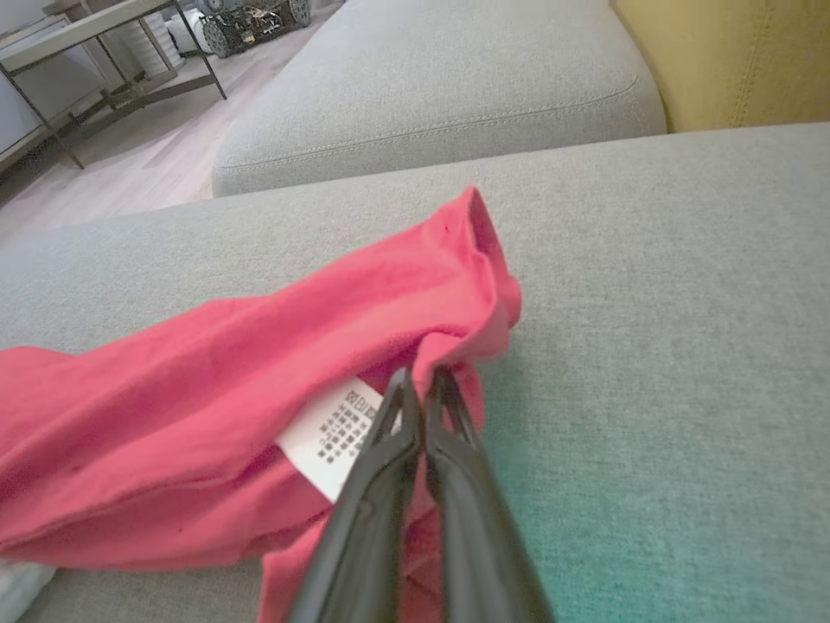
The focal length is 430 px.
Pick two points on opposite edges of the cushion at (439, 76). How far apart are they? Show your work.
Physical size ≈ 49.8 cm
Endpoints: (252, 103), (635, 48)
Size in the image = √((635 - 252)² + (103 - 48)²) = 387 px
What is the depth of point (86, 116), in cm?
235.8
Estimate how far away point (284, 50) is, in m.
2.42
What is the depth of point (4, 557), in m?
0.13
